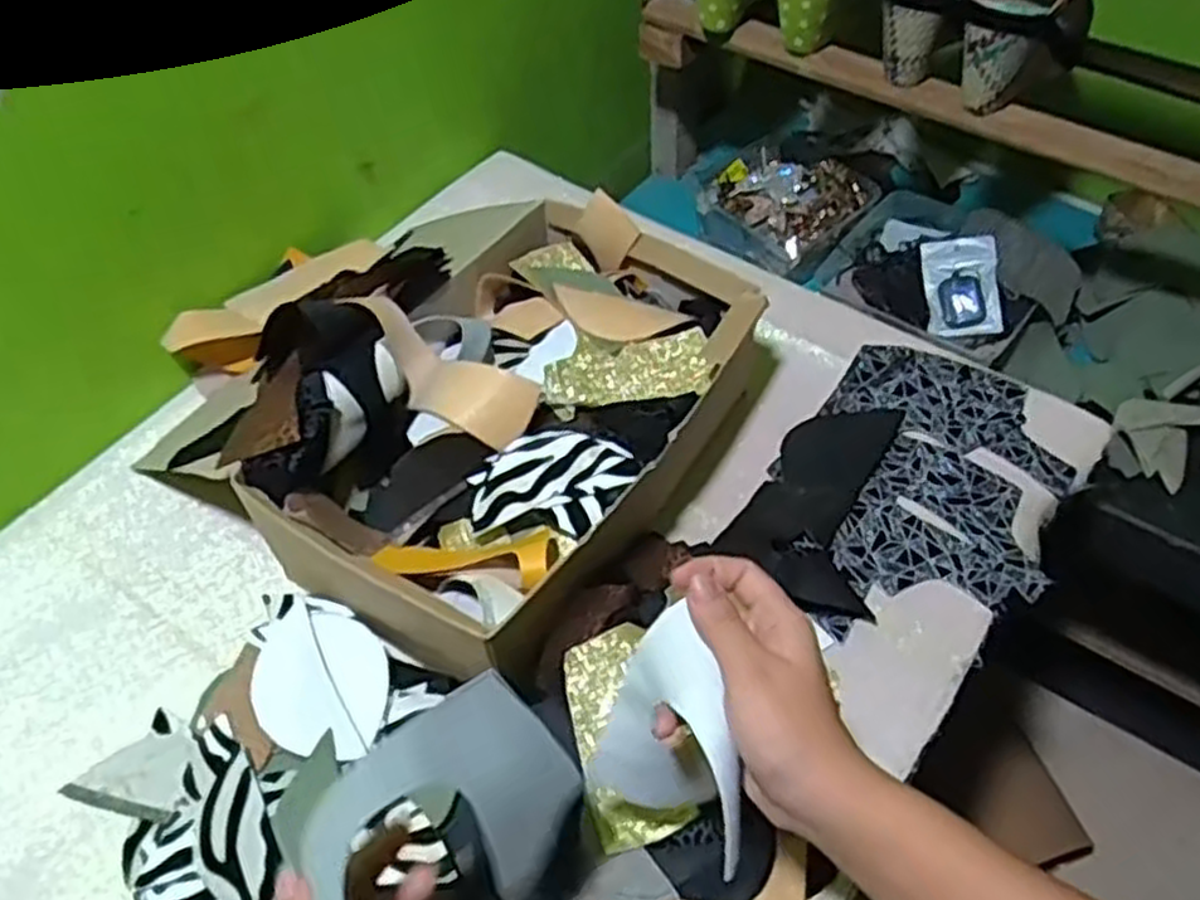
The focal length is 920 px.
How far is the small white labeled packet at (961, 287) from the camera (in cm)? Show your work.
Edges: (956, 238), (967, 338)
Actual span ≈ 9.8 cm
Span in pixels = √((967 − 956)² + (338 − 238)²) = 101 px
Distance from the camera = focal length × actual span ÷ span in pixels = 920 × 9.8 ÷ 101 = 89.3 cm
